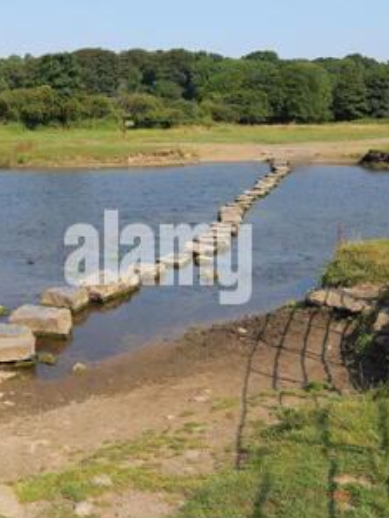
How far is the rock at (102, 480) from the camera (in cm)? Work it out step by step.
Endpoints: (91, 479), (112, 481)
Physical size ~ 20.9 cm
Size in the image = sqrt((112 - 91)**2 + (481 - 479)**2) = 21 px
Focal length ~ 700 px
Depth = focal length * physical size / size in the image = 700 * 20.9 / 21 = 696.7 cm
